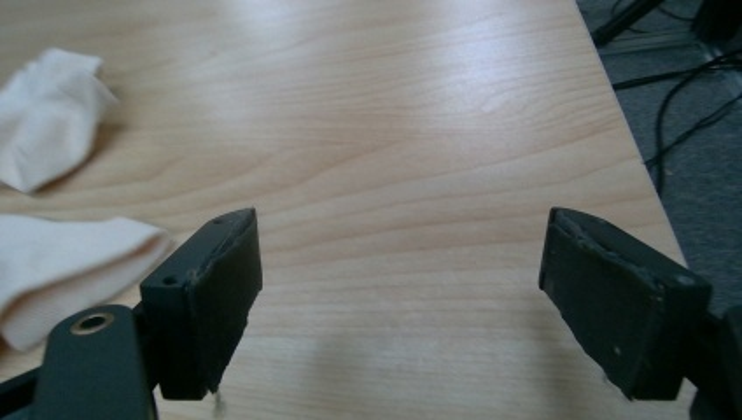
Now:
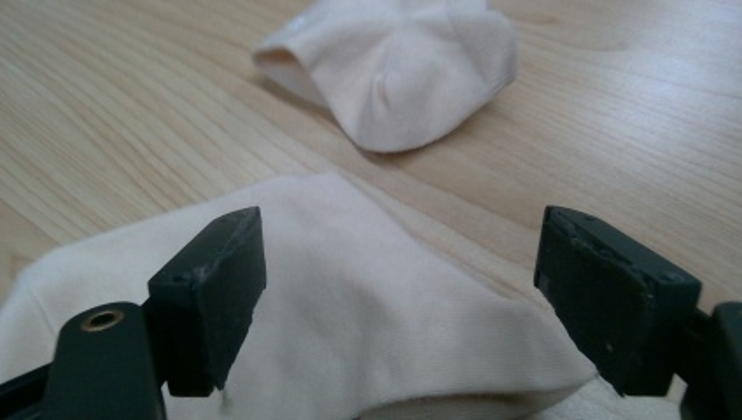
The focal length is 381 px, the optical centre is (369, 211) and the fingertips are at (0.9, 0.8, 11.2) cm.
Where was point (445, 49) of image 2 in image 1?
[64, 105]
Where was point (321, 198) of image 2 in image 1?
out of view
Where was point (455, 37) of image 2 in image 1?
[67, 96]
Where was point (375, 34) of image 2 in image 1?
[15, 119]
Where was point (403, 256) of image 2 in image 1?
[58, 239]
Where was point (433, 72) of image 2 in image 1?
[58, 123]
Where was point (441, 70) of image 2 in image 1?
[67, 120]
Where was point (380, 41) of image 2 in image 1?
[20, 121]
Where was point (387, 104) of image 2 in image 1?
[25, 154]
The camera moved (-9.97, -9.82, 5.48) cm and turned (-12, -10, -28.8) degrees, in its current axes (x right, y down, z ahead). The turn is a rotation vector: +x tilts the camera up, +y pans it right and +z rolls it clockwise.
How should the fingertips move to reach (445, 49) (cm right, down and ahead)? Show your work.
Same point in image 1: (64, 105)
Lens distortion: small
With the camera's turn undone = (64, 105) rotated by (12, 10, 28.8) degrees = (235, -93)
Disparity in x = 235 − 445 = -210 px
Pixels from centre = 235 − 369 = -134 px
Depth = (focal length × move right − pixels from centre × move ahead) ÷ disparity = (381 × (-9.97) − (-134) × 5.48) ÷ (-210) = (-3798.57 − (-734.32)) ÷ (-210) = -3064.25 ÷ (-210) = 14.6 cm
Right of the camera = (x − centre x) × depth ÷ focal length = (445 − 369) × 14.6 ÷ 381 = 2.9 cm
Down from the camera = (y − centre y) × depth ÷ focal length = (49 − 211) × 14.6 ÷ 381 = -6.2 cm
Offset = (right, down, depth) − fingertips = (2.9, -6.2, 14.6) − (0.9, 0.8, 11.2) = (2.0, -7.0, 3.4) cm
If I closed now, would that point be between the fingertips? no
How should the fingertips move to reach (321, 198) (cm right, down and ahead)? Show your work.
Same point in image 1: out of view, so can't triangulate
Depth ≈ 13.9 cm
Right of the camera = (x − centre x) × depth ÷ focal length = (321 − 369) × 13.9 ÷ 381 = -1.8 cm
Down from the camera = (y − centre y) × depth ÷ focal length = (198 − 211) × 13.9 ÷ 381 = -0.5 cm
Offset = (right, down, depth) − fingertips = (-1.8, -0.5, 13.9) − (0.9, 0.8, 11.2) = (-2.7, -1.3, 2.7) cm
If I closed now, would that point be between the fingertips? no
